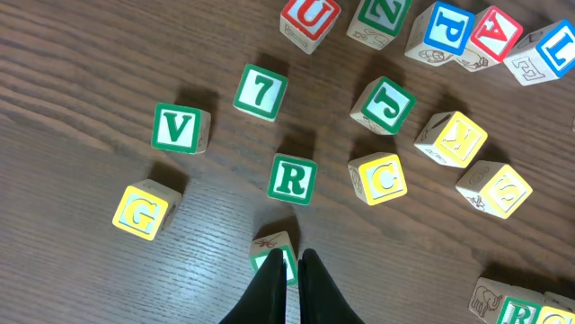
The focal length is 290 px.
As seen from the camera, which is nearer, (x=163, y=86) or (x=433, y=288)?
(x=163, y=86)

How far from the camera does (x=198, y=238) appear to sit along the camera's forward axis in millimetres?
230

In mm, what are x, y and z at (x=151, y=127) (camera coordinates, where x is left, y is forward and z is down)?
(105, 220, -26)

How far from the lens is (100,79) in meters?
0.215

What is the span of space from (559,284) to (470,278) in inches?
3.13

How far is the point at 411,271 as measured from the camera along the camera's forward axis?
0.241 metres

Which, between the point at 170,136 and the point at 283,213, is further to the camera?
the point at 283,213

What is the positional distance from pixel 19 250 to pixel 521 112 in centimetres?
41.2

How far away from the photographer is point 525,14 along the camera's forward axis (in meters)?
0.228

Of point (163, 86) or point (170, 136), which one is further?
point (163, 86)

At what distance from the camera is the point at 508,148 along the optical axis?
0.776 ft

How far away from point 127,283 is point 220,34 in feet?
0.678

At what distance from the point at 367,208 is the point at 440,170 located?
6.7 cm

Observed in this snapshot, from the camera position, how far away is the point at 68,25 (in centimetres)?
21.1

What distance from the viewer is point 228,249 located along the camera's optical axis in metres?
0.232

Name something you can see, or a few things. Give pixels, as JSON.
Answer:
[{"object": "green-framed cube", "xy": [270, 247]}]

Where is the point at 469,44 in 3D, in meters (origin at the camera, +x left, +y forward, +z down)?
(-0.124, 0.200, -0.081)

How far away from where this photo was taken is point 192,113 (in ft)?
0.629
